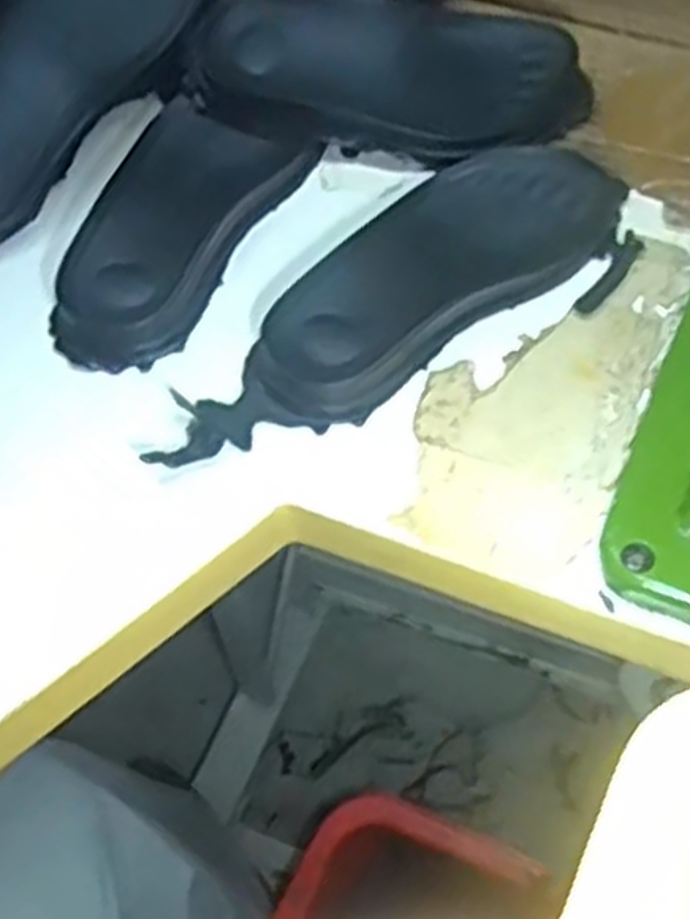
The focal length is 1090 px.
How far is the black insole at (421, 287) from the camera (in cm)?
52.2
